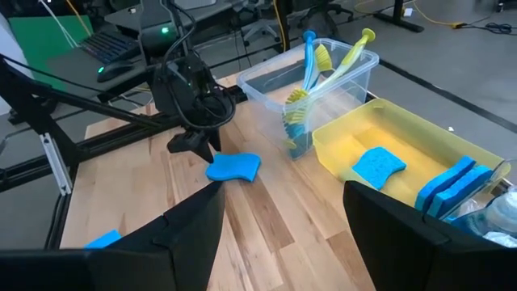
Sweeping sideways from the photo's centre, which direction gets you to the blue sponge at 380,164 before you hit the edge, left or right? Answer in JSON.

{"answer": "right"}

If the camera rolled a half turn around its lens axis, which side of the image would the bottle at 494,219 be on, left or right? Answer in JSON.

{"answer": "left"}

If the camera's view of one object were obstructed by the other after lining them up, which would be doing the obstructing, the bottle at 494,219 or the blue sponge? Answer in JSON.

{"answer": "the bottle"}

If the items were numbered upward starting from the bottom of the picture, which of the bottle at 494,219 or the blue sponge gets the larger number? Answer in JSON.

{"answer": "the blue sponge"}

If fog creeps into the image from the bottom edge, which of the bottle at 494,219 or the blue sponge is swallowed first? Answer in JSON.

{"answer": "the bottle"}

